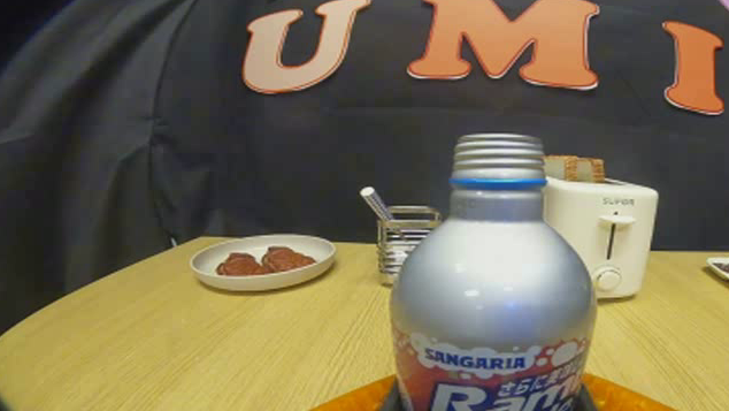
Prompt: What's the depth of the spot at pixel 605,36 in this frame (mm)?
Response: 597 mm

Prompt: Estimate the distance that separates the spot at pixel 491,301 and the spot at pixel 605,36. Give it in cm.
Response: 80.9 cm

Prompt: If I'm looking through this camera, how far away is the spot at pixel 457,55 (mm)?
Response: 710 mm

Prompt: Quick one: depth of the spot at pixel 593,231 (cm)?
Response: 35.0 cm

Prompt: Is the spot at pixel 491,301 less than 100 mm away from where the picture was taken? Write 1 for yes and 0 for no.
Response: 1

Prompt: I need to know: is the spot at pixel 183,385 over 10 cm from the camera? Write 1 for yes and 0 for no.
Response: 1

